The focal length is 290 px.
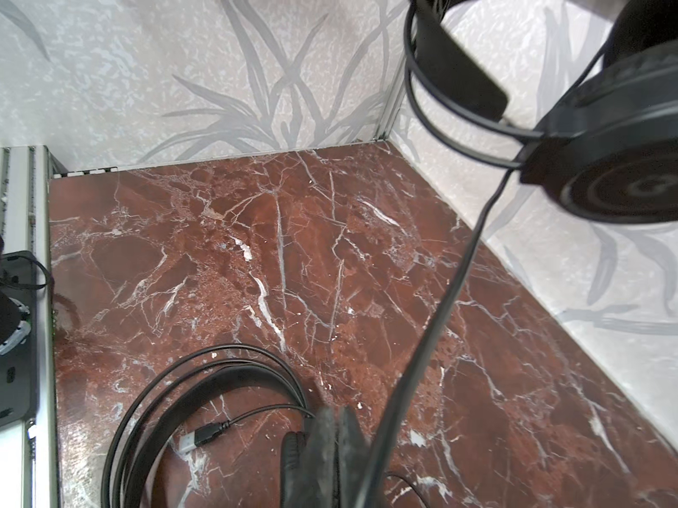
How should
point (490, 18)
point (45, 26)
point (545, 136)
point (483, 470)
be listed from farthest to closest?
point (490, 18) > point (45, 26) > point (483, 470) > point (545, 136)

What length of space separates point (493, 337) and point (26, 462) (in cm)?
58.8

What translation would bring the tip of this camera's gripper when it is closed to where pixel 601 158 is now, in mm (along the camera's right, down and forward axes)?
(136, -96, 55)

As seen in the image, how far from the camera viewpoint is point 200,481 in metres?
0.278

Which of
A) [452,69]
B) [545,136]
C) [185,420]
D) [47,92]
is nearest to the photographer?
[545,136]

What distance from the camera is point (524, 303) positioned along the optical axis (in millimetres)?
542

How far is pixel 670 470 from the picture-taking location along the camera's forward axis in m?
0.419

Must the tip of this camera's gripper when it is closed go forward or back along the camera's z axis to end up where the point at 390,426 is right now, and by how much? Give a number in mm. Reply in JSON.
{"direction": "forward", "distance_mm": 26}

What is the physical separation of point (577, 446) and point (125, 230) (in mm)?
705

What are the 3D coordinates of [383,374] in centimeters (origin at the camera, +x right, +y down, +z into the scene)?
(6.0, 15.4, 39.1)

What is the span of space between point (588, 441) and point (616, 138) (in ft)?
1.513

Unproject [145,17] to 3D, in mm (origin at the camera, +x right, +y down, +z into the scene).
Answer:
(-290, -331, 424)

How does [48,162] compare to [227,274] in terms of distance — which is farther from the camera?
[48,162]

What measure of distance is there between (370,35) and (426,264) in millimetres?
477

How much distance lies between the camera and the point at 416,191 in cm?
66.9

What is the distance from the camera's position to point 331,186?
0.600 m

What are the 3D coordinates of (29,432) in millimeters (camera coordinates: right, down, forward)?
(-300, 162, 268)

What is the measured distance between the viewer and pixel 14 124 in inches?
17.00

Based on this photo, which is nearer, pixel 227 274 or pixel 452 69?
pixel 452 69

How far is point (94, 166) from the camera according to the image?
1.731ft

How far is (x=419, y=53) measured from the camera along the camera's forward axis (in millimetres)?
215

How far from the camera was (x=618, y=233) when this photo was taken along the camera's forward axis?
1.549ft

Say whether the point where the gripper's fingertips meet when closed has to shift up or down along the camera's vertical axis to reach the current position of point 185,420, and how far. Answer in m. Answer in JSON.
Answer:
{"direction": "down", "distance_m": 0.118}

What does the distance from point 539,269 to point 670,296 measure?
0.563 ft

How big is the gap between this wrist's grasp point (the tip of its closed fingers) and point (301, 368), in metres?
0.290

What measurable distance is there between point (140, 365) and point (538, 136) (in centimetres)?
41.6
